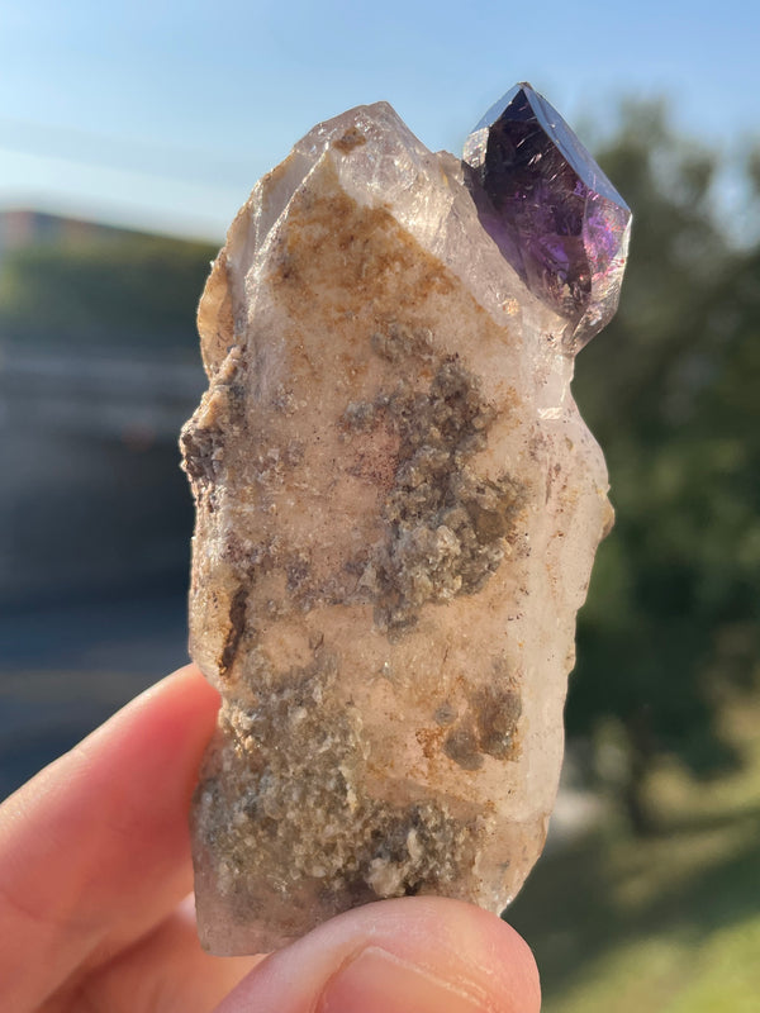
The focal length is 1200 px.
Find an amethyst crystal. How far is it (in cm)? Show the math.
Position in the image: (550, 210)
Opposite edges: (502, 99), (601, 327)
Apparent size = √((601 − 502)² + (327 − 99)²) = 249 px
Actual size ≈ 2.4 cm
Depth = focal length × actual size ÷ apparent size = 1200 × 2.4 ÷ 249 = 11.6 cm
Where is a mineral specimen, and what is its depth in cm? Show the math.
Position in the image: (379, 540)
Opposite edges: (366, 900), (392, 109)
Apparent size = √((392 − 366)² + (900 − 109)²) = 791 px
Actual size ≈ 7.6 cm
Depth = focal length × actual size ÷ apparent size = 1200 × 7.6 ÷ 791 = 11.5 cm
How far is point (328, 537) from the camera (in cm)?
11.6
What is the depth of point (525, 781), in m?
0.12
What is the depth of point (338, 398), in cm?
11.5
